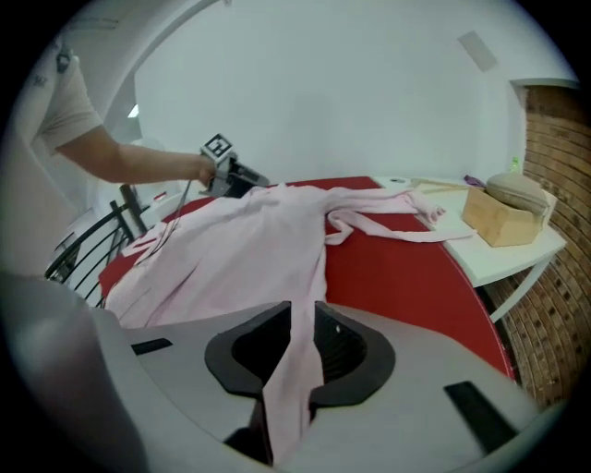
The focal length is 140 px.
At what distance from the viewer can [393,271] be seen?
17.2 cm

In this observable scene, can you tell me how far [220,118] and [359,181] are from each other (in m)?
0.791

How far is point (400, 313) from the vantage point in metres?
0.125

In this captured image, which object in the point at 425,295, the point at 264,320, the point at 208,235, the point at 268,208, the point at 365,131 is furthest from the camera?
the point at 365,131

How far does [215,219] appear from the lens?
409mm

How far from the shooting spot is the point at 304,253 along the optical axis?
0.684 ft

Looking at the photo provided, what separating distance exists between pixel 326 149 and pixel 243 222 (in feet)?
1.706

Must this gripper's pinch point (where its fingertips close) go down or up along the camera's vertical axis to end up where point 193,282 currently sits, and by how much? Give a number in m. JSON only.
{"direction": "down", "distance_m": 0.026}

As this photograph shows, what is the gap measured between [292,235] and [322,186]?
0.388m

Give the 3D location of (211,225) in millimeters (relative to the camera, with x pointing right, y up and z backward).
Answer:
(-267, 29, -372)

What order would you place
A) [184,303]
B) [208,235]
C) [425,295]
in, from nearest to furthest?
[425,295], [184,303], [208,235]

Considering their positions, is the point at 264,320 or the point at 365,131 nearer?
the point at 264,320

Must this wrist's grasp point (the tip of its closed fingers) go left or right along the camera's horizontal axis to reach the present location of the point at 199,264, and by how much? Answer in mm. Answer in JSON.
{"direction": "left", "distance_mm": 191}

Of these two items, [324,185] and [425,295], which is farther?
[324,185]

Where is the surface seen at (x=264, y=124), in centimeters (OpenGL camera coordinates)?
(-17.7, 54.2, -56.1)

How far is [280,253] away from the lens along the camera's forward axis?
0.223 m

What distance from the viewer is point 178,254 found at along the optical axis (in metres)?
0.272

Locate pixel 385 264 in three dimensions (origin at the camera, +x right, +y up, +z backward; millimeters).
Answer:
(124, -43, -184)

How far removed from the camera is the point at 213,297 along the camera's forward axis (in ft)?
0.544

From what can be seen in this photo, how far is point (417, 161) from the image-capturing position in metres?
0.519

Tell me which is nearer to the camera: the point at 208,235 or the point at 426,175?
the point at 208,235

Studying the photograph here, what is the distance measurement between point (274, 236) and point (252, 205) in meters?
0.265

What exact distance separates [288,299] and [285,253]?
8.4 centimetres

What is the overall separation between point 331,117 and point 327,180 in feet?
0.965

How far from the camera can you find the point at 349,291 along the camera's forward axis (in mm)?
163

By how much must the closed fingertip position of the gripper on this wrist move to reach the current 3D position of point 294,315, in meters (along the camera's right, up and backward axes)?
(0.000, -0.029, -0.025)

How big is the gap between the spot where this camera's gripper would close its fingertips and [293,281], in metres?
0.063
